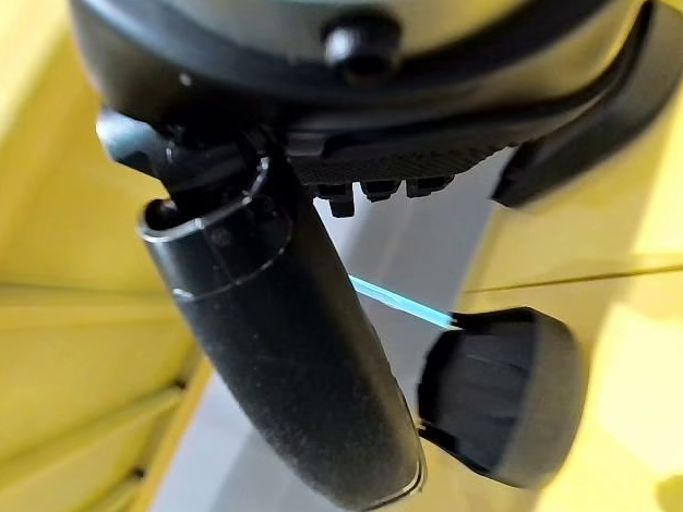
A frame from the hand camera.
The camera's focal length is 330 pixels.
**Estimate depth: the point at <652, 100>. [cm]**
26.7 centimetres.

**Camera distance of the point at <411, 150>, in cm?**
6.4 centimetres.

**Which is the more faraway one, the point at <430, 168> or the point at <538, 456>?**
The point at <538, 456>.

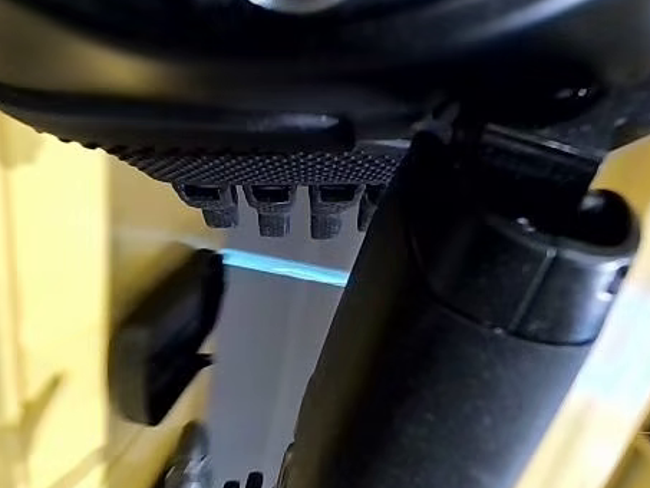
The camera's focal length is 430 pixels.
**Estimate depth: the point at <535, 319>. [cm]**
5.8 centimetres.

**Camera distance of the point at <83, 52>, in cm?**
5.5 centimetres.

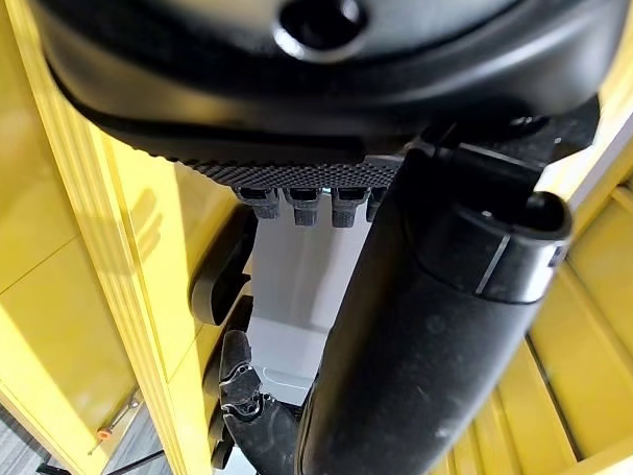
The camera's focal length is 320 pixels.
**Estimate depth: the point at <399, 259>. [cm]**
6.3 centimetres.

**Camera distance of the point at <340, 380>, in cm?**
8.1 centimetres.

